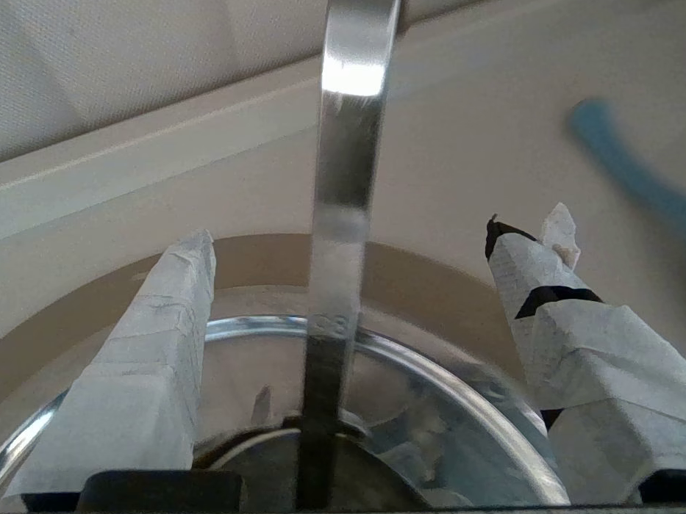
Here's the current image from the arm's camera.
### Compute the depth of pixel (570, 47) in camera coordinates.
Depth: 262 millimeters.

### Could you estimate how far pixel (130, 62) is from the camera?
Around 203 millimeters.

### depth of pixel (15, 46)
The depth is 178 millimeters.

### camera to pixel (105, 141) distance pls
Approximately 200 millimeters.

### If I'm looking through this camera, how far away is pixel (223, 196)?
The depth is 213 millimeters.

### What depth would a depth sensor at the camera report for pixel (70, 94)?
Roughly 201 millimeters from the viewpoint.

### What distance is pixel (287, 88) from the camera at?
Somewhere near 216 millimeters.

